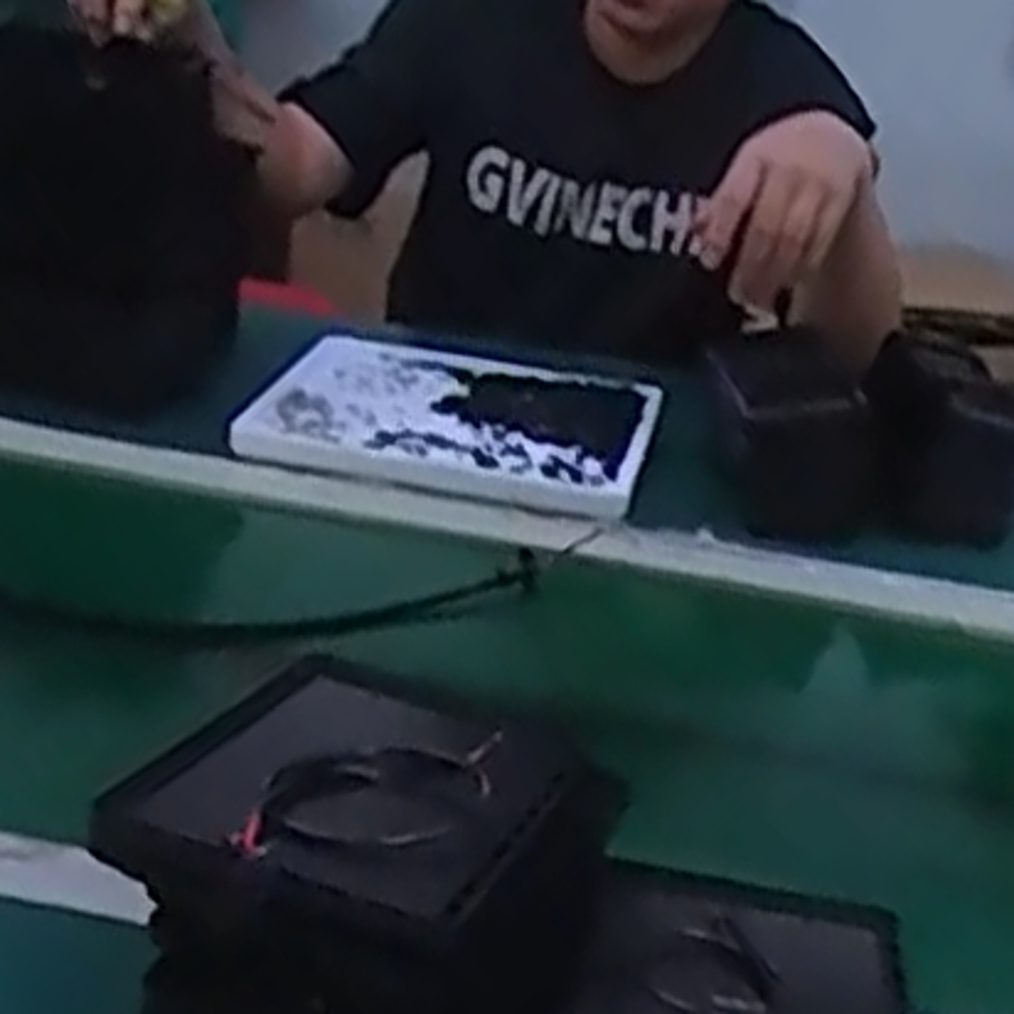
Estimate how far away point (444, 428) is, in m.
1.24
